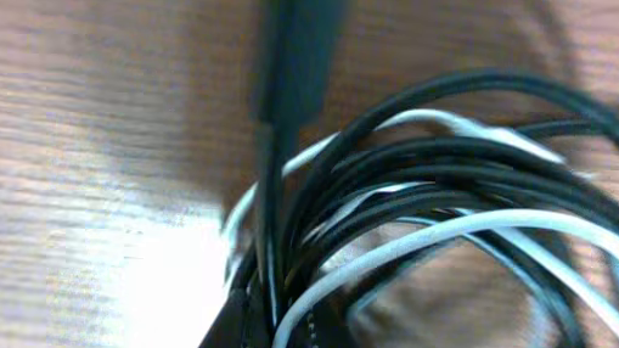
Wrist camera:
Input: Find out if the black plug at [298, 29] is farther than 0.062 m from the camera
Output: Yep
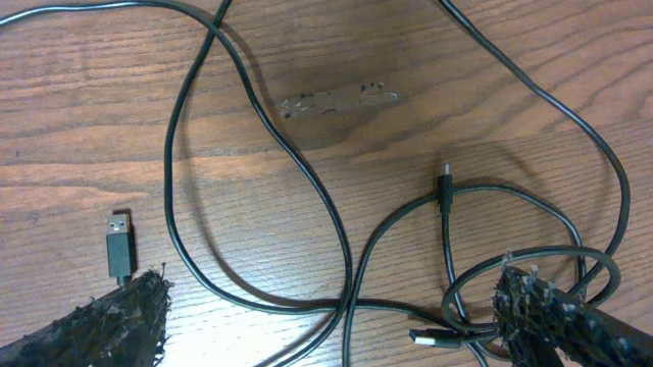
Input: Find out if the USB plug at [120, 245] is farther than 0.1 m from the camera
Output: Yep
